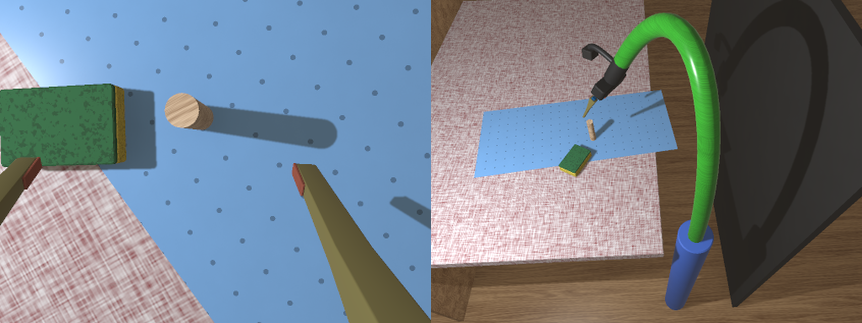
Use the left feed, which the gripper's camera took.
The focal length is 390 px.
Prompt: Estimate the camera's range to the sponge at (x=63, y=124). In centimetres, please. A rough figure will do.
Response: approx. 27 centimeters

Prompt: Give the depth of the cylinder at (x=187, y=112) relative to the camera. In centimetres, please. A rough figure will do.
Response: approx. 20 centimeters

Prompt: How far is it from the sponge at (x=63, y=124) over to the cylinder at (x=187, y=112)? In centimetres, please. A rough figure will do.
Response: approx. 11 centimeters

